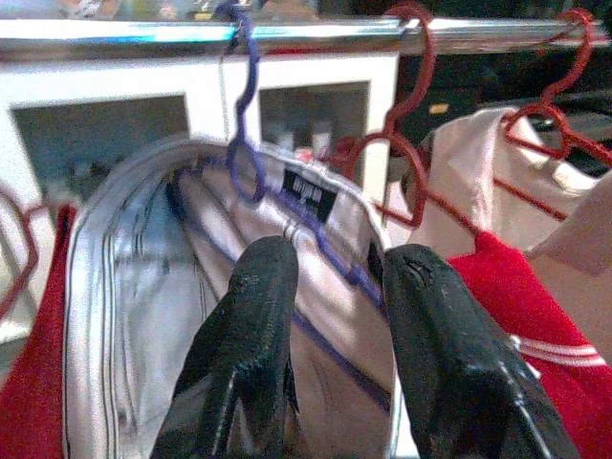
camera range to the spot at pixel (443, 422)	0.064 metres
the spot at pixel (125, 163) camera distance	0.236 metres
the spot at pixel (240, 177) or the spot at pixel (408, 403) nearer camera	the spot at pixel (408, 403)
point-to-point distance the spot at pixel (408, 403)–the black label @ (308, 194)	0.147 metres
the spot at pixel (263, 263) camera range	0.083 metres
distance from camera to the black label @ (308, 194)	0.213 metres
